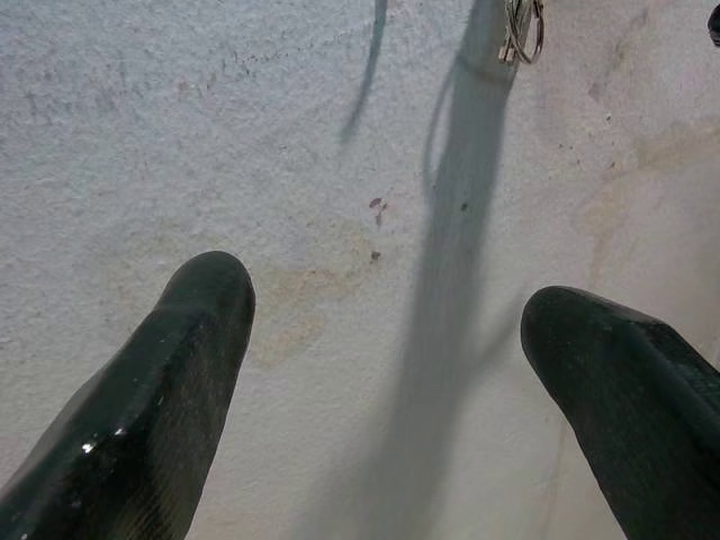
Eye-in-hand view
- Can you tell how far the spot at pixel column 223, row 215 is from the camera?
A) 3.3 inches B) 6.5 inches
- B)
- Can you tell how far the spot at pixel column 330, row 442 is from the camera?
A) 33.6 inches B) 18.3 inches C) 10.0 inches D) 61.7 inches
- C)
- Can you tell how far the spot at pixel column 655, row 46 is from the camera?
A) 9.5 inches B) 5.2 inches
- A)
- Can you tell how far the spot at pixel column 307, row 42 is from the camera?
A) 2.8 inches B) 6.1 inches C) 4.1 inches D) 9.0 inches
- B)
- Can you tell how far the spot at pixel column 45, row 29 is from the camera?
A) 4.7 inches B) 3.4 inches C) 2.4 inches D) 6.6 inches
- A)
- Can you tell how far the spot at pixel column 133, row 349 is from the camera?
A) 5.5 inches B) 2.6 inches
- B)
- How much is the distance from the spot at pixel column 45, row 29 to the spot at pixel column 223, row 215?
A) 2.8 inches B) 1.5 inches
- A)
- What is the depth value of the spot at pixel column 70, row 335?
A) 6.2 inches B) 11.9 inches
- A)
